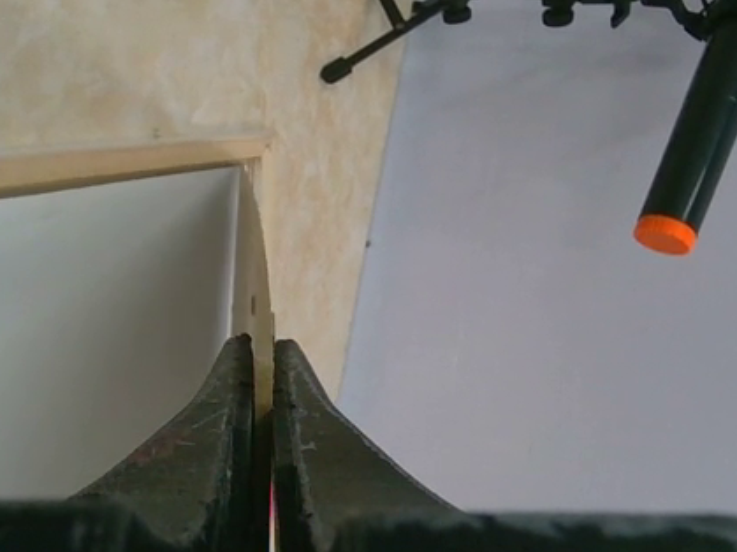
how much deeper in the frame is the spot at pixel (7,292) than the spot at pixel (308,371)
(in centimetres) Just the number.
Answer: 25.0
